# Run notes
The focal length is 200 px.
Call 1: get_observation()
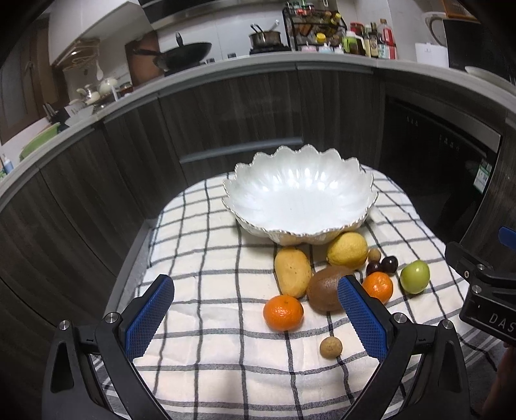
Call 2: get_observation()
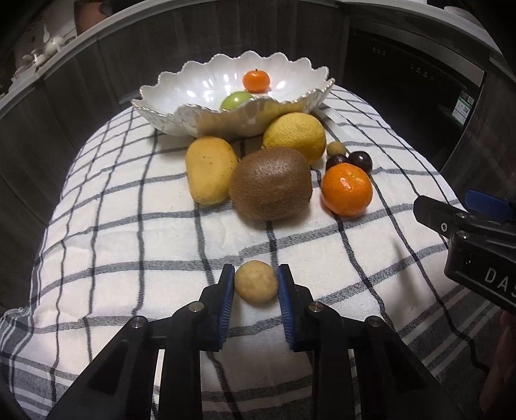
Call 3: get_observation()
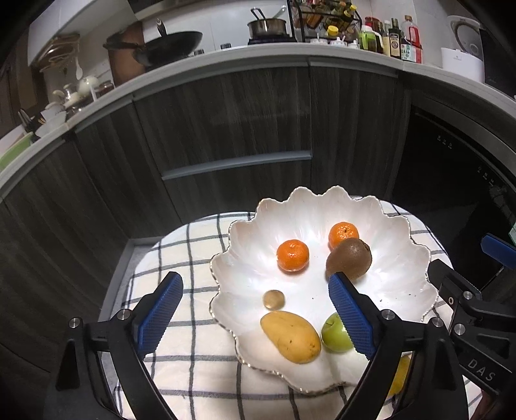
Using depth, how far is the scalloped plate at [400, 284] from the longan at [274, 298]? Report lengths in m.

around 0.179 meters

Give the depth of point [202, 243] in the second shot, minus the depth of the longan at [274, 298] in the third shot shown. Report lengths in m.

-0.076 meters

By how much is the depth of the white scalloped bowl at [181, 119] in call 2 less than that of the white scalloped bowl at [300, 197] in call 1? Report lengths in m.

0.243 meters

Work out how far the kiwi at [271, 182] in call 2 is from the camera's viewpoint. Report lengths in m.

around 0.129 meters

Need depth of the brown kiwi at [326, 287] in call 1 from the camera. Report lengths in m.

around 0.212 meters

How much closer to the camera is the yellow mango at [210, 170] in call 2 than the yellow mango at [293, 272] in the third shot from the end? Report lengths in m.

0.095 meters

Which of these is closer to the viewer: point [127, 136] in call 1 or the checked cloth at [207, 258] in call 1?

the checked cloth at [207, 258] in call 1

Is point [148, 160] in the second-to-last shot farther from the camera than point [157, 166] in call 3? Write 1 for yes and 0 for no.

0

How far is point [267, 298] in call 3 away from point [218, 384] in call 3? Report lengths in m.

around 0.131 meters

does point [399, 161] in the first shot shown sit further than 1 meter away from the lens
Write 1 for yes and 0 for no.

0

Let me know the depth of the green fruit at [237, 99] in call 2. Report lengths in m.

around 0.195 meters

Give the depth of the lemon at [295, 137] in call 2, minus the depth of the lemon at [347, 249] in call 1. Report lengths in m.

-0.085 meters

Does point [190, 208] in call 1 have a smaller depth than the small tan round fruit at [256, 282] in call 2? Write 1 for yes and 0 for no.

0

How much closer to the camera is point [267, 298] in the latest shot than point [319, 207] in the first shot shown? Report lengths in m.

0.142 meters

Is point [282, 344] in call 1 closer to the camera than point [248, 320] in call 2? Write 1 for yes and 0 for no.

0

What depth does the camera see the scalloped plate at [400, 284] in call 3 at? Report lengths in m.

around 0.212 meters

